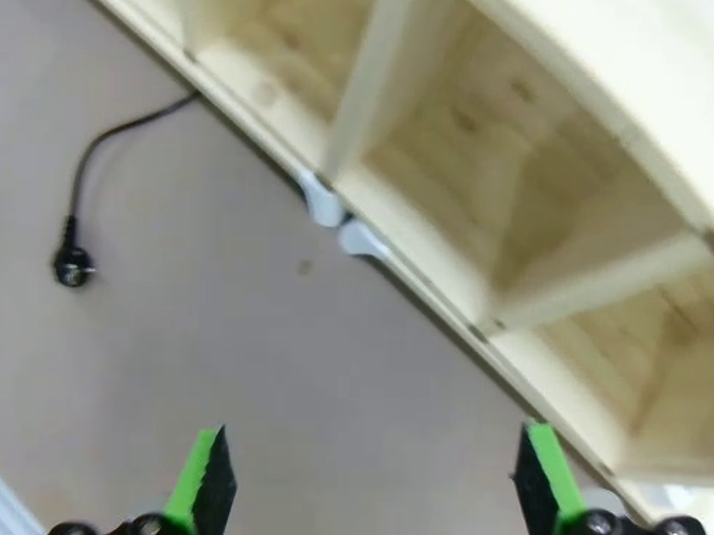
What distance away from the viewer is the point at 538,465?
113 millimetres

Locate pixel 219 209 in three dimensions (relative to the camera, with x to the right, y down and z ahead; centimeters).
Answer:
(-13.3, -5.7, 49.4)

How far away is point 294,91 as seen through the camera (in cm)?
46.9

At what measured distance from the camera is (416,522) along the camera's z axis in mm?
451

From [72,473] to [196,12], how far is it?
424 millimetres

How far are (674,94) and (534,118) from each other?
26.8 centimetres

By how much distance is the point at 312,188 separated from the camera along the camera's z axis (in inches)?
18.51

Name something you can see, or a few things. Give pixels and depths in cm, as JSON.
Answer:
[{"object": "plug", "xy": [74, 273], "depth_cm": 41.8}]

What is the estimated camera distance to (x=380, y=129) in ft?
1.371

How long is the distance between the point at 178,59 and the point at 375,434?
0.410m

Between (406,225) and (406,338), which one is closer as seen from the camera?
(406,225)

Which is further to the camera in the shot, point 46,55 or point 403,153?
point 46,55

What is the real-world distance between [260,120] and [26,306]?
11.13 inches

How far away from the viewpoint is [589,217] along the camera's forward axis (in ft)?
1.334

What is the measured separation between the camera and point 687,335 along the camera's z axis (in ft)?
1.585

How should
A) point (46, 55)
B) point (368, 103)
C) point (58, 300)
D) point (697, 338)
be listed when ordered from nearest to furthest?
point (368, 103) < point (58, 300) < point (697, 338) < point (46, 55)

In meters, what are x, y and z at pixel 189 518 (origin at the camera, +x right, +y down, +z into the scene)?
(-0.035, 0.052, 0.097)

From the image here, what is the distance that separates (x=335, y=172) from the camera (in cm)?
43.1
